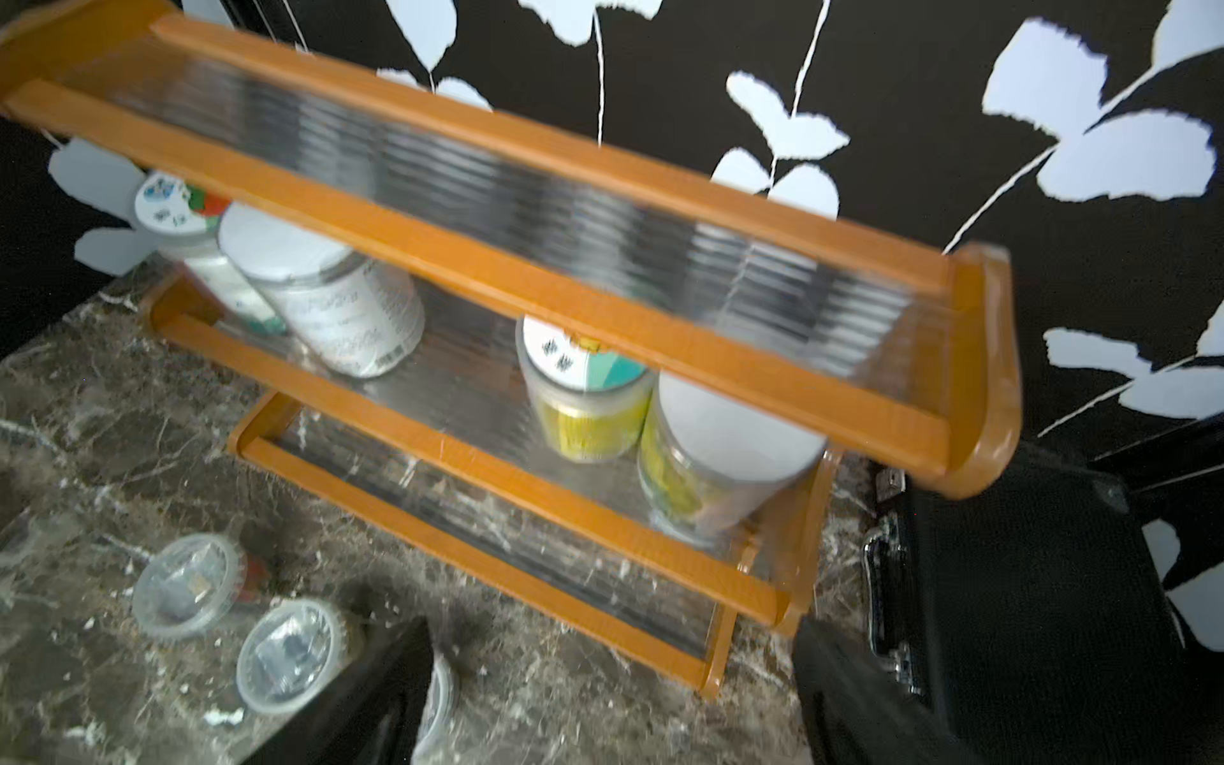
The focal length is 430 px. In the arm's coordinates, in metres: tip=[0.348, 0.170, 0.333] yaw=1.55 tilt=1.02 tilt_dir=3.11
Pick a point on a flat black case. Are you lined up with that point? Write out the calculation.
Flat black case: at (1027, 597)
Where the gripper would land if lowered vertically: (600, 668)
Error right in the picture ≈ 0.348 m
Error up in the picture ≈ 0.050 m
Picture right, in the arm's axes = (cos(yaw), sin(yaw)) = (cos(1.55), sin(1.55)) = (0.021, 1.000)
Picture up, in the arm's axes = (-sin(yaw), cos(yaw)) = (-1.000, 0.021)
Move = error right × picture right + error up × picture up = 0.348 × (0.021, 1.000) + 0.050 × (-1.000, 0.021) = (-0.043, 0.349) m
New position = tip + move = (0.348, 0.170) + (-0.043, 0.349) = (0.305, 0.519) m
Length of the move = √((-0.043)² + 0.349²) = 0.352 m
Lined up (within 0.02 m)? 0.352 ≥ 0.02, so no
